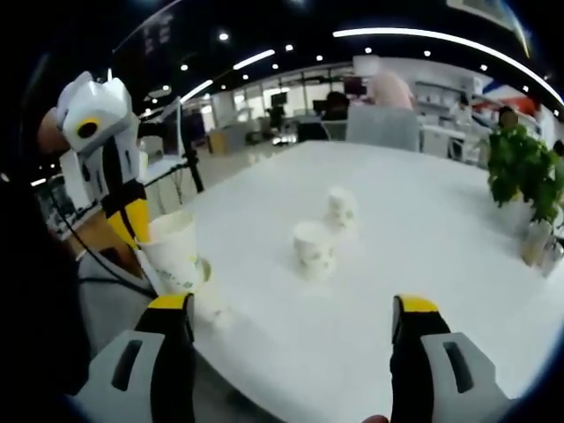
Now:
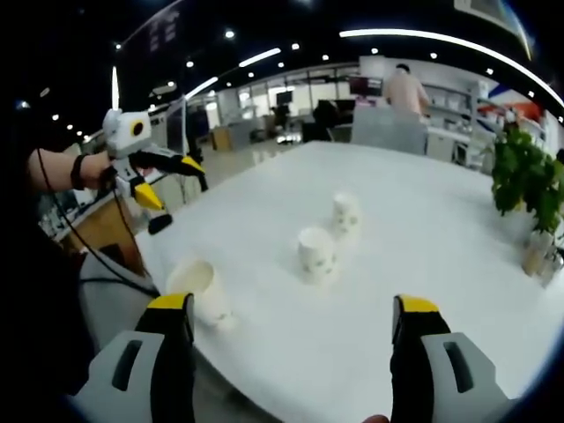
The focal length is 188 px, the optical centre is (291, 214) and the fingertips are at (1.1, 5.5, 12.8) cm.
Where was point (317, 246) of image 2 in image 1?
[314, 240]
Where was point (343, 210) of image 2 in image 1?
[339, 204]
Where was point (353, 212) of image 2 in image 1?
[349, 207]
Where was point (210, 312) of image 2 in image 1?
[206, 309]
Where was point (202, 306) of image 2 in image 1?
[199, 303]
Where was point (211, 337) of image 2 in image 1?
[208, 334]
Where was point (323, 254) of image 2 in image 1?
[320, 248]
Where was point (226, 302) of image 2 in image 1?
[222, 299]
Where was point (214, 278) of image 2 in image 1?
[211, 275]
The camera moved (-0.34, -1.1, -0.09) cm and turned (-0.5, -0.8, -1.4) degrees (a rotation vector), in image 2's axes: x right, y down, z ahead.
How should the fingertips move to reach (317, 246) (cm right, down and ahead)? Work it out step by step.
Match in image 1: (314, 240)
Lens distortion: small
Without the rotation = (314, 240) rotated by (0.5, 0.8, 1.4) degrees = (316, 239)
Parallax in y = 239 − 246 = -7 px, too small to triangulate
Depth ≈ 26.0 cm
Right of the camera ≈ 3.8 cm
Down from the camera ≈ 4.5 cm
Offset = (right, down, depth) − fingertips = (3.8, 4.5, 26.0) − (1.1, 5.5, 12.8) = (2.7, -1.0, 13.2) cm
Between the fingers? no
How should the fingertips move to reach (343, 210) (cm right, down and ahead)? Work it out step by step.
Match in image 1: (339, 204)
Lens distortion: small
Without the rotation = (339, 204) rotated by (0.5, 0.8, 1.4) degrees = (342, 204)
Parallax in y = 204 − 210 = -6 px, too small to triangulate
Depth ≈ 34.8 cm
Right of the camera ≈ 9.9 cm
Down from the camera ≈ -0.8 cm
Offset = (right, down, depth) − fingertips = (9.9, -0.8, 34.8) − (1.1, 5.5, 12.8) = (8.8, -6.3, 22.0) cm
Between the fingers? no
